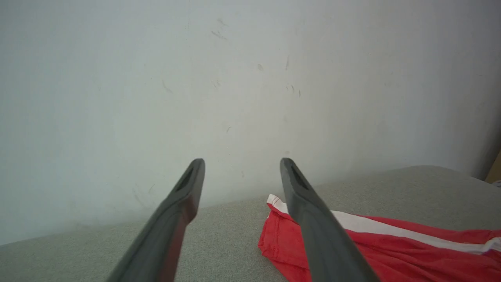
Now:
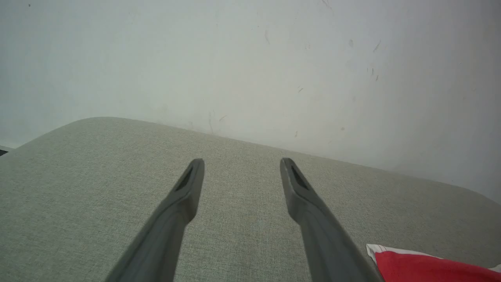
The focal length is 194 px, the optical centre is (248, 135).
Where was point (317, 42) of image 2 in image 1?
[226, 76]
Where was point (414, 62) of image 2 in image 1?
[327, 67]
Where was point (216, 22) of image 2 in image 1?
[99, 86]
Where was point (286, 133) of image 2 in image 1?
[232, 178]
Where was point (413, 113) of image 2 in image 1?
[345, 114]
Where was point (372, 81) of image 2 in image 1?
[296, 97]
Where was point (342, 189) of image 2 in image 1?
hidden
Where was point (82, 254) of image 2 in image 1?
out of view
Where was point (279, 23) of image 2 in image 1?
[176, 68]
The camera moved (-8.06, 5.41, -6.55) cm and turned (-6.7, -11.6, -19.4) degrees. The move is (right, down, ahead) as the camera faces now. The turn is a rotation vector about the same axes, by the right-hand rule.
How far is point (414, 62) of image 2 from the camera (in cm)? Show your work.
Match in image 1: (327, 67)
Lens distortion: too large to triangulate
Estimated depth: about 46.4 cm
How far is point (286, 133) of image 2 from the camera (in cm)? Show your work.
Match in image 1: (232, 178)
Lens distortion: small
Without the rotation = (232, 178) rotated by (6.7, 11.6, 19.4) degrees = (261, 154)
Parallax in x = 261 - 286 = -25 px
Pixels from centre = 261 - 248 = 13 px
Depth = (focal length * move right - pixels from centre * move ahead) / parallax = (194 * (-8.06) - 13 * (-6.55)) / (-25) = (-1563.64 - (-85.15)) / (-25) = -1478.49 / (-25) = 59.1 cm
